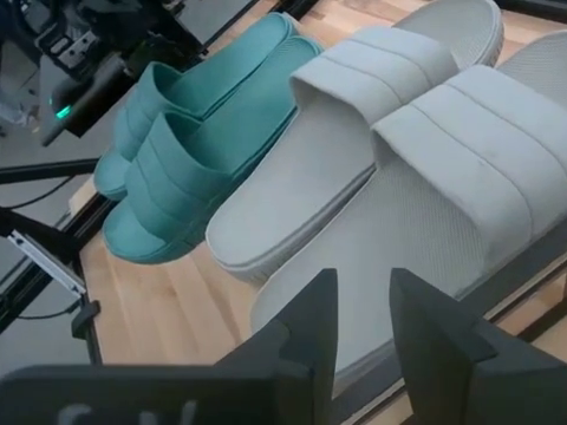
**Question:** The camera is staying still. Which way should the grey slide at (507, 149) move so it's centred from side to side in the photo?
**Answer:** left

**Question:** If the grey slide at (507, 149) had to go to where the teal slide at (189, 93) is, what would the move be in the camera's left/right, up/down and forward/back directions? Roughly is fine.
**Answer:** left 227mm / up 97mm / forward 227mm

